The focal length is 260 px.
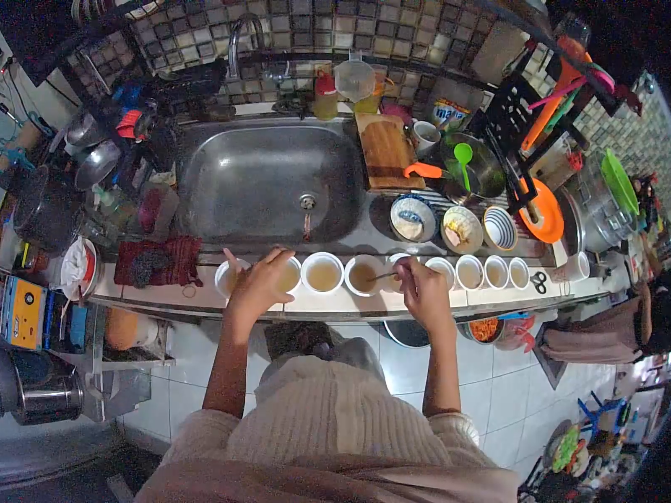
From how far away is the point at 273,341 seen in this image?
1.287m

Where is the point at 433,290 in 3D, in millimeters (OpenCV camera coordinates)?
(130, 50, 321)

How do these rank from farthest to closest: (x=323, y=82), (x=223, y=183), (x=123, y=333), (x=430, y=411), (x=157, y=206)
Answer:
(x=123, y=333), (x=223, y=183), (x=323, y=82), (x=157, y=206), (x=430, y=411)

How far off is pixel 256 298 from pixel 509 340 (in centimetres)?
163.1

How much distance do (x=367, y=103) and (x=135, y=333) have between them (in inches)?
52.85

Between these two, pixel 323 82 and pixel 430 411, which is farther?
pixel 323 82

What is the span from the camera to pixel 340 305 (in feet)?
1.634

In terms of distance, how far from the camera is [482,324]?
133.2cm

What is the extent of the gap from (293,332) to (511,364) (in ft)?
4.696

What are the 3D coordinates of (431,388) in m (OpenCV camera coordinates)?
(0.161, 0.216, 0.353)

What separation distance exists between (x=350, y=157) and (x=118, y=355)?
1.220 meters

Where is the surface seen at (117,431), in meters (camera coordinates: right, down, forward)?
(-0.977, 0.850, 0.639)

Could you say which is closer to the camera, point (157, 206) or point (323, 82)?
point (157, 206)

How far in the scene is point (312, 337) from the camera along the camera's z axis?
1.313 m

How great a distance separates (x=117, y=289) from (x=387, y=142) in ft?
2.459

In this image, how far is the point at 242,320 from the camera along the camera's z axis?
32.4 cm

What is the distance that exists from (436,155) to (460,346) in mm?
1216

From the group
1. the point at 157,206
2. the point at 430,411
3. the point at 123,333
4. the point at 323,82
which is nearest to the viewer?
the point at 430,411

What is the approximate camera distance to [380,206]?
1.930 feet

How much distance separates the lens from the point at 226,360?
319 mm

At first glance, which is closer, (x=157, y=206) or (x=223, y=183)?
(x=157, y=206)

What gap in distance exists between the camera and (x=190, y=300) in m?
0.472

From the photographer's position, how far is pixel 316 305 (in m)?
0.496
